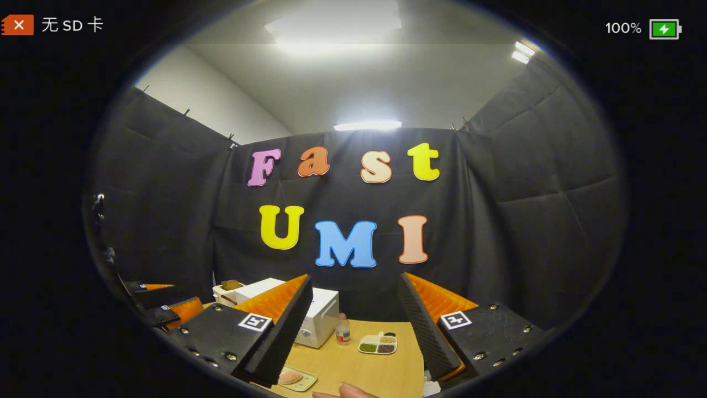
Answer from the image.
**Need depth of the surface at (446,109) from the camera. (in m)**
~2.37 m

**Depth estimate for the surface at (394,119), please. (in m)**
~2.87 m

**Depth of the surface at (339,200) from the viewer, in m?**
~1.04 m

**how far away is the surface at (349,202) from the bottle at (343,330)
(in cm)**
~76 cm

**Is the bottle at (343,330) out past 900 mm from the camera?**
No

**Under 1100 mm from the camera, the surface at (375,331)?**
Yes

